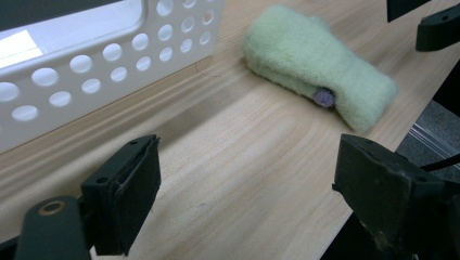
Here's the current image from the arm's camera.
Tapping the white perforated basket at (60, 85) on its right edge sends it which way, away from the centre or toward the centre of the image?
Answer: Away from the centre
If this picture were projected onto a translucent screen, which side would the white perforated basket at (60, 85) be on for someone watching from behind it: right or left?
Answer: Right
